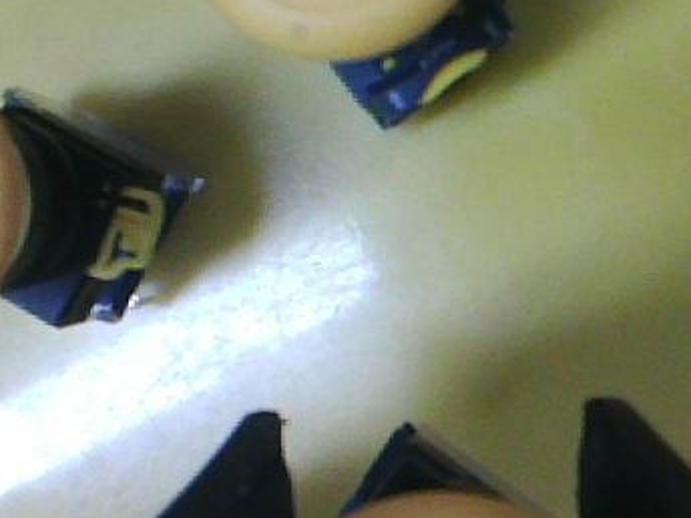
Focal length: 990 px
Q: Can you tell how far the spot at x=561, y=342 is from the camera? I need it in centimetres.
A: 18.9 cm
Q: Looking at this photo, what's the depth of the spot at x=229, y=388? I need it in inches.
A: 7.8 in
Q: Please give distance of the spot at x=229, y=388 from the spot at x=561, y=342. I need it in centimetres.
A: 6.6 cm
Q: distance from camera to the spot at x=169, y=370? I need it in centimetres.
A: 20.1 cm
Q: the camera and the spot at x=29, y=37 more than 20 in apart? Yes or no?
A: no
